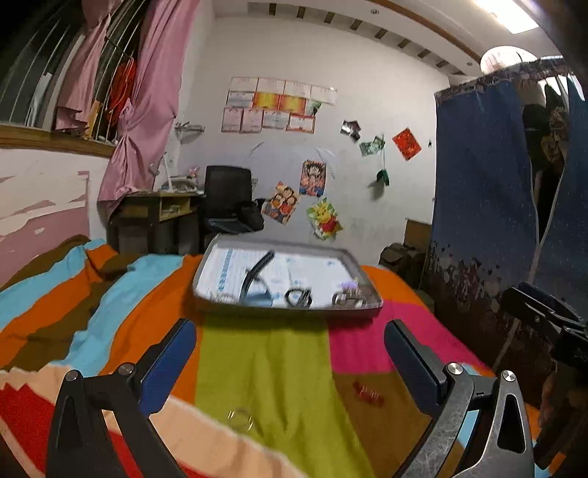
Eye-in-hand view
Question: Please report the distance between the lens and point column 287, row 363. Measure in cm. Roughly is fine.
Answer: 32

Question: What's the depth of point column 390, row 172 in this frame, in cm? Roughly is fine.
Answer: 229

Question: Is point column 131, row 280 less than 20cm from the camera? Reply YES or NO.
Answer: NO.

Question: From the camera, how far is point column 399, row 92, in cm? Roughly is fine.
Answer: 204

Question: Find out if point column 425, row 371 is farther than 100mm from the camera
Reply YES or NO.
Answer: NO.

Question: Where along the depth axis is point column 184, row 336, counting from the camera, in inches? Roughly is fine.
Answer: 4

